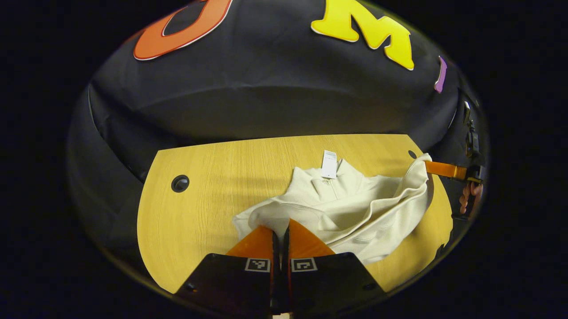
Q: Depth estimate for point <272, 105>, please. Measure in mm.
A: From the viewpoint of this photo, point <272, 105> is 340 mm away.
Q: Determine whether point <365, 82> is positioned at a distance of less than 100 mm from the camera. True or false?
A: false
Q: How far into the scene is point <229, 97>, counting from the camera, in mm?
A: Point <229, 97> appears at a camera distance of 296 mm.
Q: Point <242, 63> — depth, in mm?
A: The distance from the camera to point <242, 63> comes out to 233 mm.
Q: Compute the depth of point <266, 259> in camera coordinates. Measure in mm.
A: The scene depth at point <266, 259> is 65 mm.
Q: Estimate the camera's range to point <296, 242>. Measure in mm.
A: From the lens, point <296, 242> is about 93 mm away.
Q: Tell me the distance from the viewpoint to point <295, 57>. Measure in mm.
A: From the viewpoint of this photo, point <295, 57> is 237 mm away.
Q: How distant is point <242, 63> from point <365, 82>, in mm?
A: The estimated distance from point <242, 63> to point <365, 82> is 342 mm.
